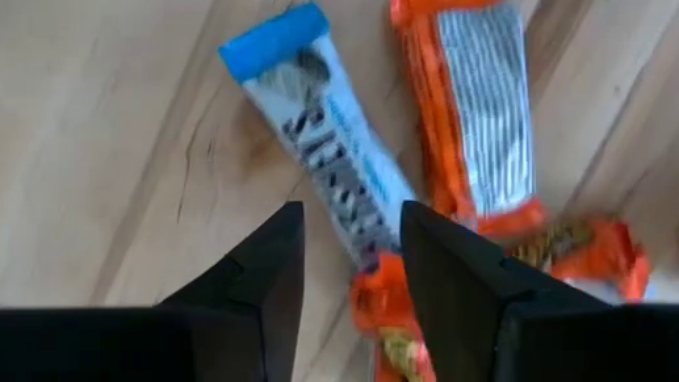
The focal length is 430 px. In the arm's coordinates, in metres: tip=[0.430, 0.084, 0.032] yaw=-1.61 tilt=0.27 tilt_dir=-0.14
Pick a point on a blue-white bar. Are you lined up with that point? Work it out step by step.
Blue-white bar: at (317, 131)
Going straight down, the gripper lands at: (350, 197)
Error right in the picture ~ -0.010 m
Error up in the picture ~ 0.021 m
Picture right, in the arm's axes = (cos(yaw), sin(yaw)) = (cos(-1.61), sin(-1.61)) = (-0.039, -0.999)
Picture up, in the arm's axes = (-sin(yaw), cos(yaw)) = (0.999, -0.039)
Move = error right * picture right + error up * picture up = -0.010 * (-0.039, -0.999) + 0.021 * (0.999, -0.039) = (0.021, 0.009) m
Target = tip + move = (0.430, 0.084) + (0.021, 0.009) = (0.451, 0.093) m
Distance to move = sqrt(0.021**2 + 0.009**2) = 0.023 m
Lined up (within 0.02 m)? 0.023 >= 0.02, so no
